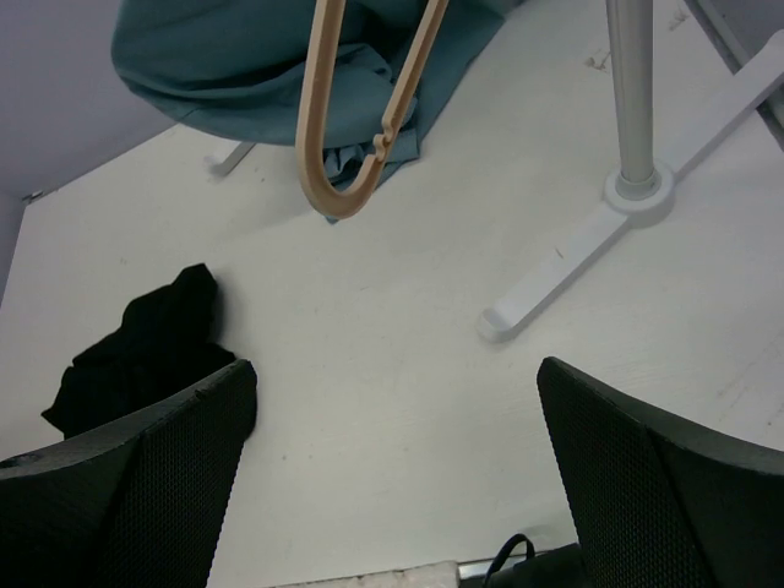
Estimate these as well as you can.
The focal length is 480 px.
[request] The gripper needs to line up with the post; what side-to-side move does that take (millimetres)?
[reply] right by 156 mm
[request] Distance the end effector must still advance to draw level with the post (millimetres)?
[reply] 228 mm
